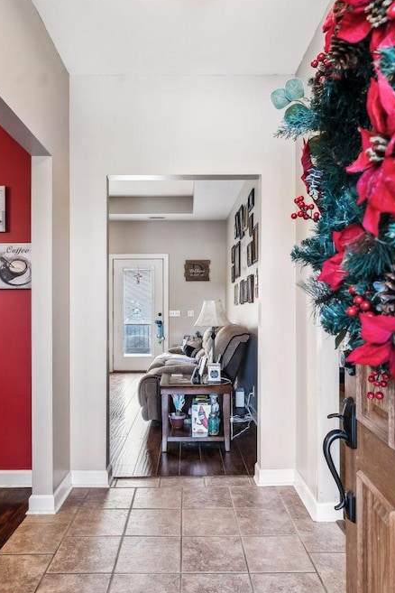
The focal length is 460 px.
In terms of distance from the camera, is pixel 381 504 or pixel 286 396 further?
pixel 286 396

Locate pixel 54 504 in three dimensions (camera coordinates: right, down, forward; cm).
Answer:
(-87, 126, 280)

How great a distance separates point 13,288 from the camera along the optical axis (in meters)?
3.27

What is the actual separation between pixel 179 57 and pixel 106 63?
487 mm

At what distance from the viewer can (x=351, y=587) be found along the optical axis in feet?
4.09

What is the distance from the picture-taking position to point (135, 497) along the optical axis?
3003 mm

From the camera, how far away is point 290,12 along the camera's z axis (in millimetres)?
2551

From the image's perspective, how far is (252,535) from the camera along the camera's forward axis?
250 centimetres

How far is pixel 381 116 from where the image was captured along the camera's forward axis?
0.65m

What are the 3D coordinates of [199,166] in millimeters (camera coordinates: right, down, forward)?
(15, -904, 3230)

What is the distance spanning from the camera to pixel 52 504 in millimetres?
2788

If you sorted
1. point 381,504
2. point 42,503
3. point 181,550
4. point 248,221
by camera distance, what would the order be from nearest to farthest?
point 381,504 < point 181,550 < point 42,503 < point 248,221

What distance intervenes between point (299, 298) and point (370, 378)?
221 centimetres

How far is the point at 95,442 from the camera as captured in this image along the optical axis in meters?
3.21

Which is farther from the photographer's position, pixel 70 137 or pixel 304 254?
pixel 70 137

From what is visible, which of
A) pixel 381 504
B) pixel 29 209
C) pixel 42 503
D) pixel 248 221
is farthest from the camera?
pixel 248 221

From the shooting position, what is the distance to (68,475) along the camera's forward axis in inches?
123

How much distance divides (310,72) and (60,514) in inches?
121

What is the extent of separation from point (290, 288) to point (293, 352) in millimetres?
447

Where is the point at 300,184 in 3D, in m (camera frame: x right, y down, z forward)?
(0.69, -0.75, 3.11)

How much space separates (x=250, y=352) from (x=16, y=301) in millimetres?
2372

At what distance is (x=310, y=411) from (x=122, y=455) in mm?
1736

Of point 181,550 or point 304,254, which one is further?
point 181,550
